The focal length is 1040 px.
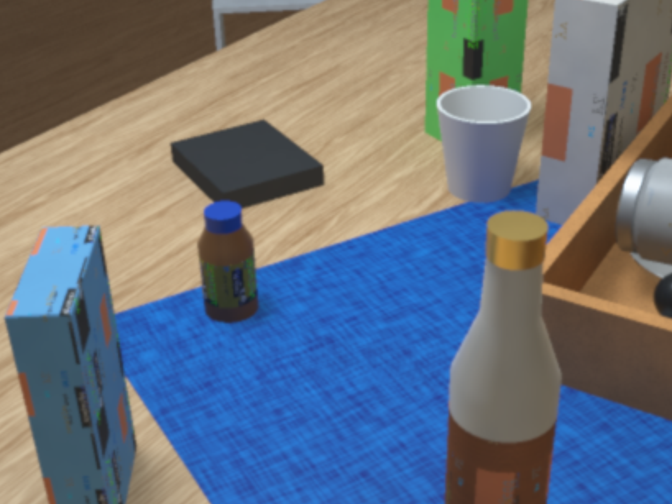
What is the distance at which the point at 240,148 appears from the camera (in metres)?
1.07

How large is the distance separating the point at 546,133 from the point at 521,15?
0.18m

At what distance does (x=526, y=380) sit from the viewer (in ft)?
1.75

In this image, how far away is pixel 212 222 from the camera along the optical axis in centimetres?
80.9

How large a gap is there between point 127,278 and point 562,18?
43.6cm

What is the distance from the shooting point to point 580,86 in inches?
35.24

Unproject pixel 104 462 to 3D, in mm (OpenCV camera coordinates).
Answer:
(-138, 125, 618)

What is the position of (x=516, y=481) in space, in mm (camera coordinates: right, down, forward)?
(99, 126, 564)

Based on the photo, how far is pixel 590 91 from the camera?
89.2 cm

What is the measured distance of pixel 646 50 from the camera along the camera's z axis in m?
0.94

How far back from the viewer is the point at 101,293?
62.8 cm

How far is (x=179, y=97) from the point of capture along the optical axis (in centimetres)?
125.4
